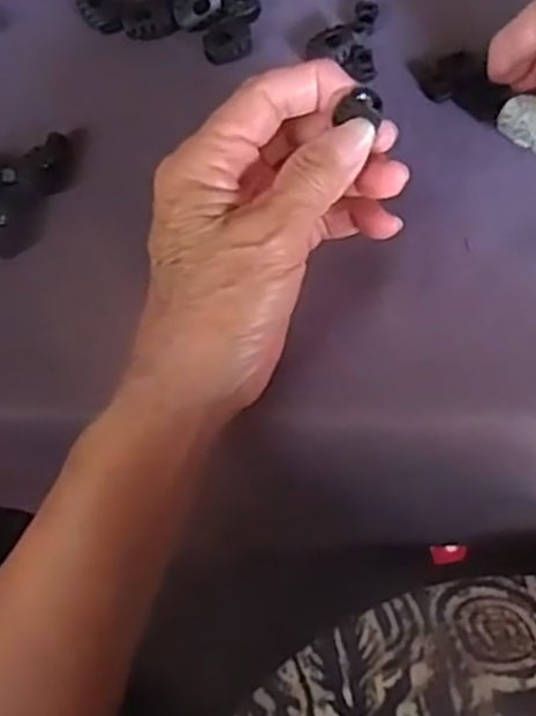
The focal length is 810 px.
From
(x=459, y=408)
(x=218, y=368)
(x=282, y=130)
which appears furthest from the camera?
(x=459, y=408)

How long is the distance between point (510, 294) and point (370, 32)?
0.133 meters

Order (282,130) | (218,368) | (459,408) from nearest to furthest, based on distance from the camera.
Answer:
(218,368) → (282,130) → (459,408)

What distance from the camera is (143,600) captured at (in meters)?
0.296

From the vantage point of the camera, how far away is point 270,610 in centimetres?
39.4

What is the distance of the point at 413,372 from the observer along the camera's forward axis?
0.339m

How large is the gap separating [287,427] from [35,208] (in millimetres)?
142

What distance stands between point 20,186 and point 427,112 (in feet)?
0.585

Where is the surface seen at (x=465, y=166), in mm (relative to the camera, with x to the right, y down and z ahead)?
(86, -83, 345)

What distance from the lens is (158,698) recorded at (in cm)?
38.3

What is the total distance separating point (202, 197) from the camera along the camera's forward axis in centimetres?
27.8

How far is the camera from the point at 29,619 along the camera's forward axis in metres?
0.268

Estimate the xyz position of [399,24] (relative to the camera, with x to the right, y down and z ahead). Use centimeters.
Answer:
(5.9, -15.1, 35.7)

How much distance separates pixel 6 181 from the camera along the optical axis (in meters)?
0.339

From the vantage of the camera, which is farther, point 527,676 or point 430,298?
point 430,298

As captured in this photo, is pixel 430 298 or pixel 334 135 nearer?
pixel 334 135

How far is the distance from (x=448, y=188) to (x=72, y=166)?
164 millimetres

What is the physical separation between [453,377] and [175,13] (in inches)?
7.89

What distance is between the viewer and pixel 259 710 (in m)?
0.343

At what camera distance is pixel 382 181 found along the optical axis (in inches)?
11.64

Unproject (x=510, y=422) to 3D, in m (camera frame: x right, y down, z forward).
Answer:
(0.101, 0.027, 0.336)

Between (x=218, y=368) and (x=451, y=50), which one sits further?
(x=451, y=50)
